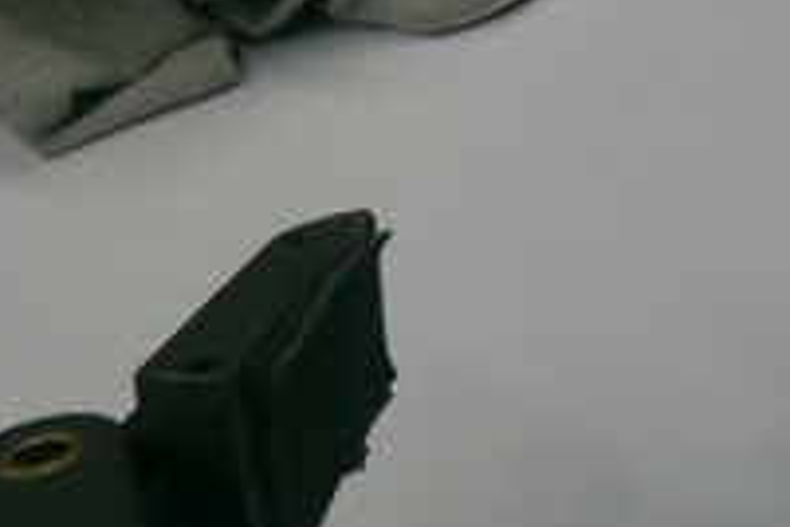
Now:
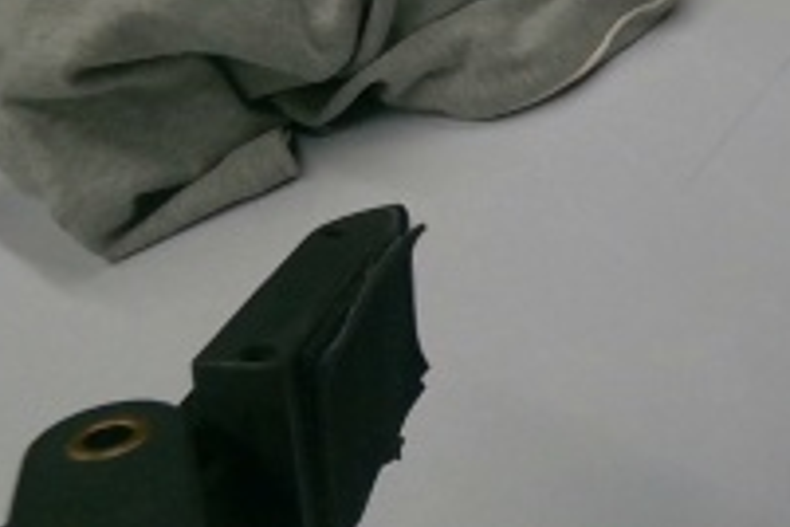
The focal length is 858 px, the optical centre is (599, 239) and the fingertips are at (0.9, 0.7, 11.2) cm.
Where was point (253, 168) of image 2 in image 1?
[194, 72]
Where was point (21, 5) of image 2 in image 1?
out of view
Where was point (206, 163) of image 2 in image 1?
[146, 64]
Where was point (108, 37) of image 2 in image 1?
out of view
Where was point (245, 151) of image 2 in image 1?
[185, 55]
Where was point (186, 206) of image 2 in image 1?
[125, 106]
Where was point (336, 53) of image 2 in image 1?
out of view
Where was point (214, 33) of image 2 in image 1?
out of view
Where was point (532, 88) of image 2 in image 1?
[474, 5]
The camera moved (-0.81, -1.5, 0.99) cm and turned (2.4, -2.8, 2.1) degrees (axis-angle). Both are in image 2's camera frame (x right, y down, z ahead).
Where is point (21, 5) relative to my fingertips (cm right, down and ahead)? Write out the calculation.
Same point in image 1: out of view, so can't triangulate
Depth by eye ≈ 24.8 cm
Right of the camera ≈ -16.9 cm
Down from the camera ≈ -6.8 cm
Offset = (right, down, depth) − fingertips = (-16.9, -6.8, 24.8) − (0.9, 0.7, 11.2) = (-17.8, -7.5, 13.6) cm
Between the fingers? no
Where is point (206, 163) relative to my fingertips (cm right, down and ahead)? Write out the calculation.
Same point in image 1: (146, 64)
Lens distortion: small
Corrected for the turn = (146, 64) rotated by (-2.4, 2.8, -2.1) degrees = (196, 120)
Parallax in y = 120 − 163 = -43 px
Pixels from centre = 120 − 239 = -119 px
Depth = (focal length × move down − pixels from centre × move ahead) ÷ parallax = (858 × (-1.5) − (-119) × 0.99) ÷ (-43) = (-1287 − (-117.81)) ÷ (-43) = -1169.19 ÷ (-43) = 27.2 cm
Right of the camera = (x − centre x) × depth ÷ focal length = (206 − 599) × 27.2 ÷ 858 = -12.5 cm
Down from the camera = (y − centre y) × depth ÷ focal length = (163 − 239) × 27.2 ÷ 858 = -2.4 cm
Offset = (right, down, depth) − fingertips = (-12.5, -2.4, 27.2) − (0.9, 0.7, 11.2) = (-13.4, -3.1, 16.0) cm
Between the fingers? no
